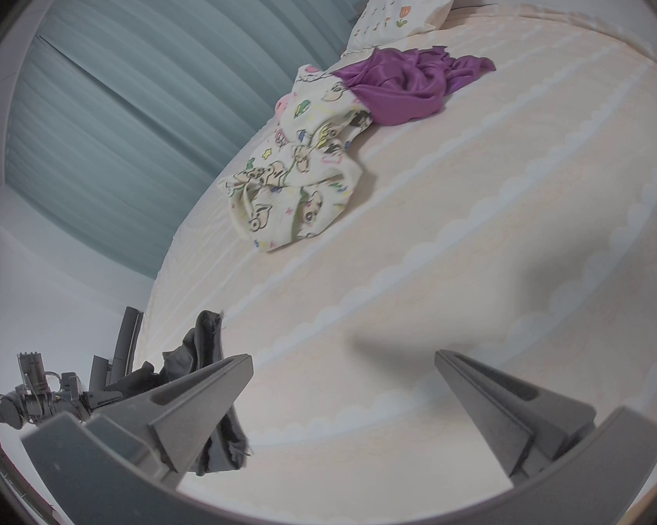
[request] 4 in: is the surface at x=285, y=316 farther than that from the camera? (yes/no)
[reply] Yes.
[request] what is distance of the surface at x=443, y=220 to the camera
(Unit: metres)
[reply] 0.131 m.
